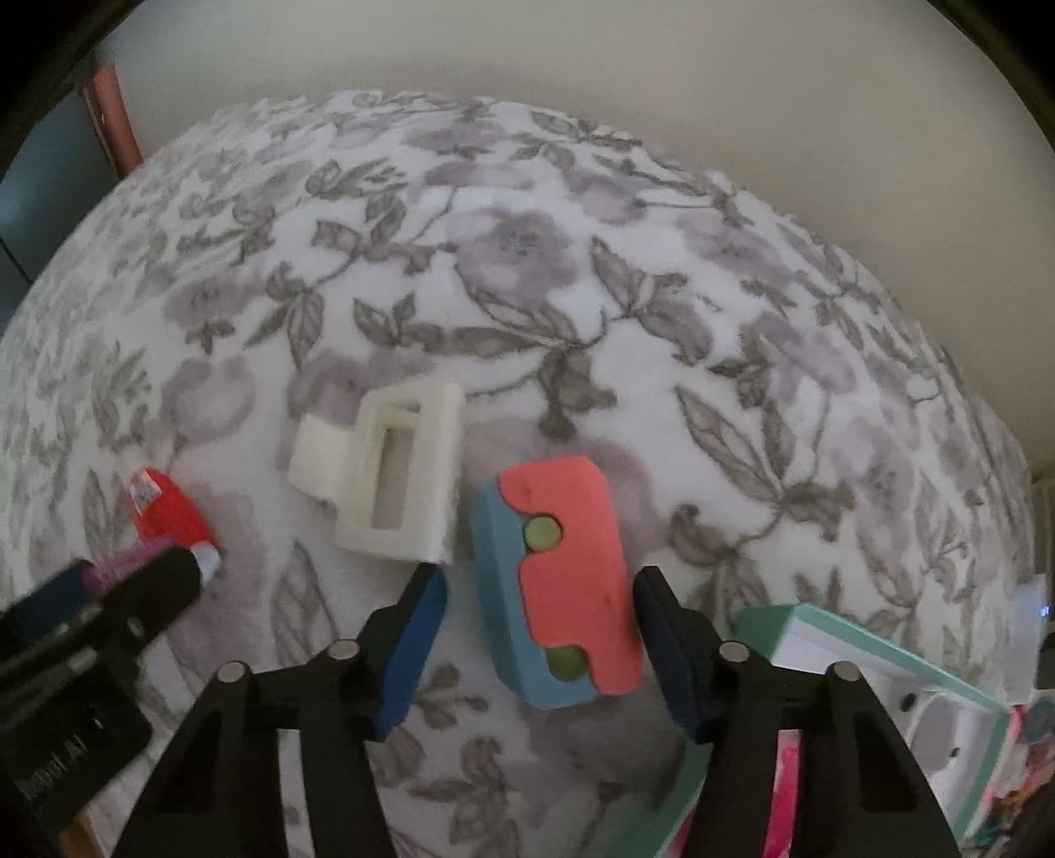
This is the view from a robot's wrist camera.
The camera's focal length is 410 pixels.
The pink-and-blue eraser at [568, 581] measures 4.3 centimetres across.
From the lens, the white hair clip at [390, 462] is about 11.1 centimetres away.
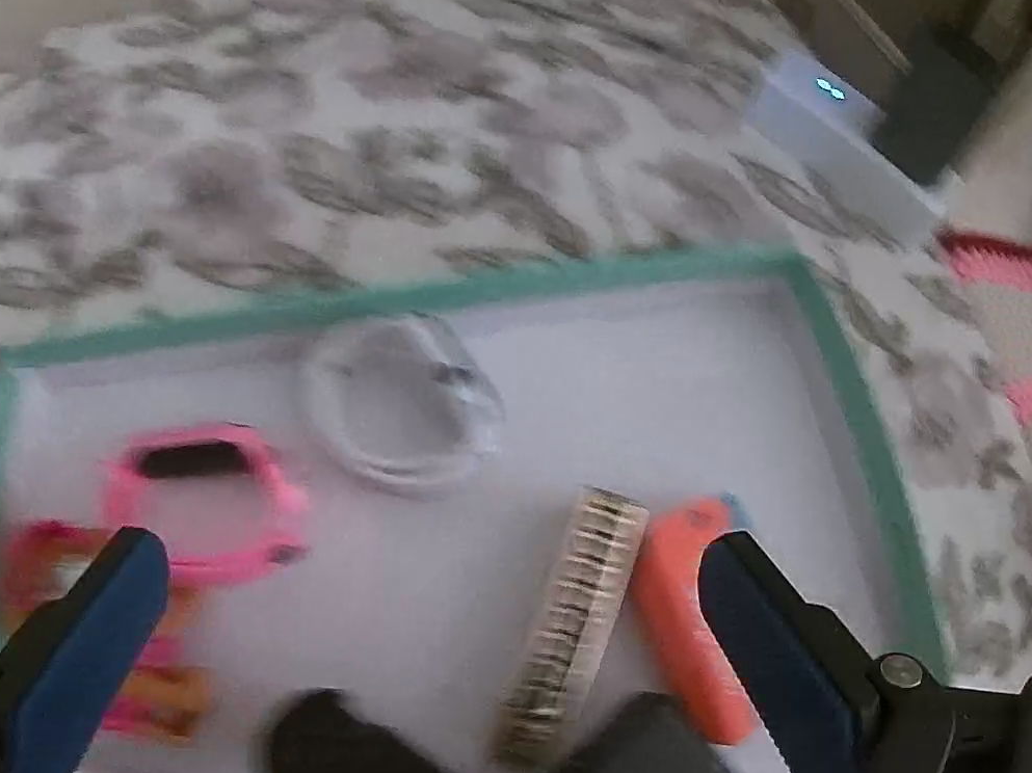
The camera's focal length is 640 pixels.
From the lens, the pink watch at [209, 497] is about 19.3 centimetres away.
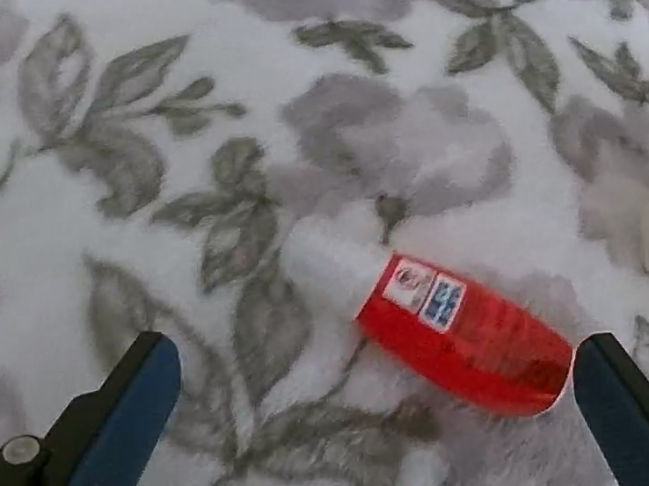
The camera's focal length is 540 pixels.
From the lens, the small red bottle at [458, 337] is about 11.9 centimetres away.
